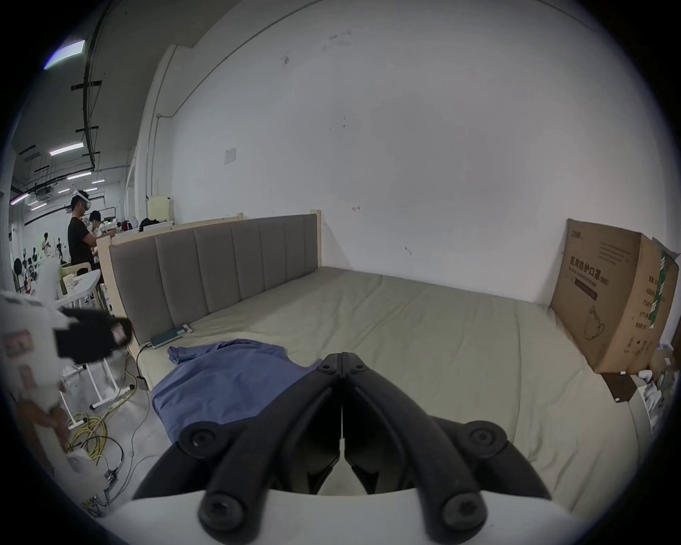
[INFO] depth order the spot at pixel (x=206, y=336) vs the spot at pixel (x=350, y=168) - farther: the spot at pixel (x=350, y=168)
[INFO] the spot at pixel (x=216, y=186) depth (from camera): 179.6cm
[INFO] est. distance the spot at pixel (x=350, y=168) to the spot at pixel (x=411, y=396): 116.4cm
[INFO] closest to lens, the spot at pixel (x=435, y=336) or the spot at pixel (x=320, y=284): the spot at pixel (x=435, y=336)
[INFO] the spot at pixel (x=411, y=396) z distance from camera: 37.8cm
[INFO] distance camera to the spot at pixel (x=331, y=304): 82.2cm
